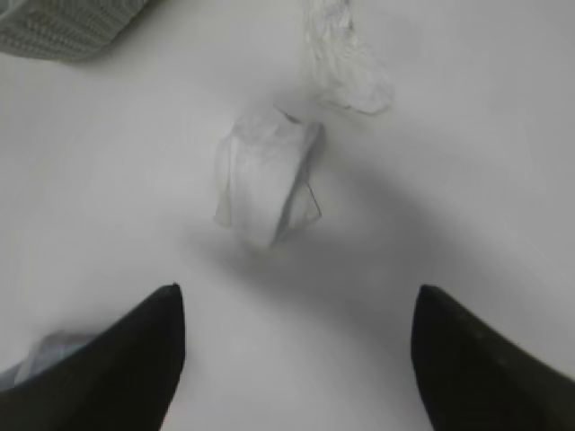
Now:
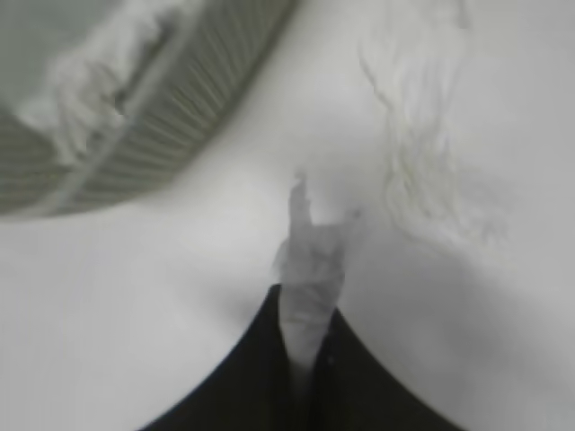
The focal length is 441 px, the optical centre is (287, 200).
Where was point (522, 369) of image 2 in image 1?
[401, 226]
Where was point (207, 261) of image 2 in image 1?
[139, 138]
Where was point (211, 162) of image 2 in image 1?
[141, 49]
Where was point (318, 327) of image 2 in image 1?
on the gripper
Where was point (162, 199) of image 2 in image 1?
[96, 81]
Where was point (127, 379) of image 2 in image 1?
[70, 236]
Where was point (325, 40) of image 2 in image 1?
out of view
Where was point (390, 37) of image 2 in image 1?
out of view
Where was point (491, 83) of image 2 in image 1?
out of view
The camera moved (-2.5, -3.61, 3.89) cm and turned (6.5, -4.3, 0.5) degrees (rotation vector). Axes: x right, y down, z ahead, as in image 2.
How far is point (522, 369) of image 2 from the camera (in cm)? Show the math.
Same point in image 1: (401, 226)
Lens distortion: small
Corrected for the turn = (401, 226) rotated by (-6.5, 4.3, -0.5) degrees = (439, 277)
Shift in y = 277 - 369 = -92 px
Pixels from centre = 277 - 200 = 77 px
Depth = (focal length * move down - pixels from centre * move ahead) / shift = (441 * (-3.61) - 77 * 3.89) / (-92) = (-1592.01 - 299.53) / (-92) = -1891.54 / (-92) = 20.6 cm
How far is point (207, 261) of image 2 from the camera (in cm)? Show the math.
Same point in image 1: (139, 138)
Lens distortion: small
Corrected for the turn = (139, 138) rotated by (-6.5, 4.3, -0.5) degrees = (176, 190)
Shift in y = 190 - 261 = -71 px
Pixels from centre = 190 - 200 = -10 px
Depth = (focal length * move down - pixels from centre * move ahead) / shift = (441 * (-3.61) - (-10) * 3.89) / (-71) = (-1592.01 - (-38.9)) / (-71) = -1553.11 / (-71) = 21.9 cm
